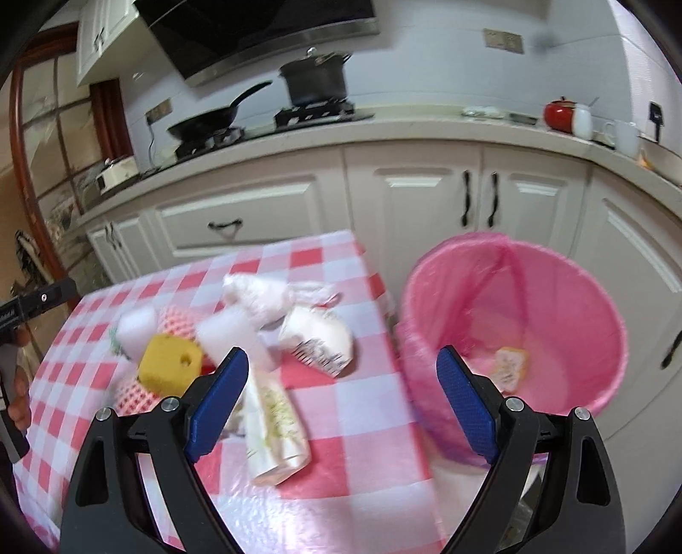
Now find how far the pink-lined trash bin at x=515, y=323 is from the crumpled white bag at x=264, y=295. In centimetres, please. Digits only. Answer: 34.5
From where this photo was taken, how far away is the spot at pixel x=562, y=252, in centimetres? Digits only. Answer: 50.2
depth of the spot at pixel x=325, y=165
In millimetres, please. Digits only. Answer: 538
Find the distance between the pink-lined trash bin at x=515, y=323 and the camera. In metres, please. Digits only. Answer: 0.319
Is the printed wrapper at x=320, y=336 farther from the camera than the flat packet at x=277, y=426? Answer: Yes
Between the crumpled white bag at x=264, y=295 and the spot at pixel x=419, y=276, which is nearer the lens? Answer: spot at pixel x=419, y=276
